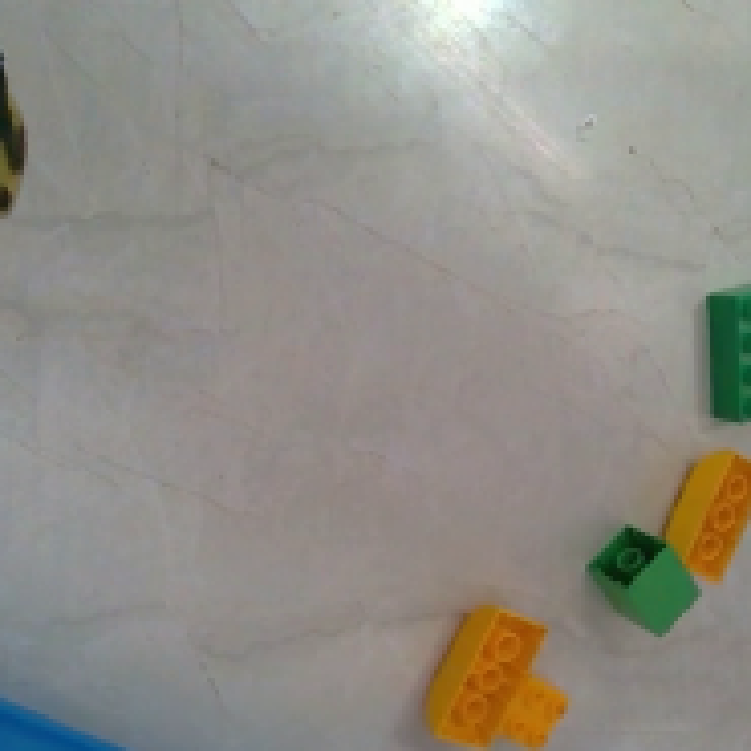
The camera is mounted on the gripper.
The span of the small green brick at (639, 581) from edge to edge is 4.9cm.
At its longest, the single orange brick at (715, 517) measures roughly 6.3cm.
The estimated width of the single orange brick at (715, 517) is 3.9cm.
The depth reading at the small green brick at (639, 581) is 36.5cm.
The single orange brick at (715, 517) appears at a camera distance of 40.1cm.
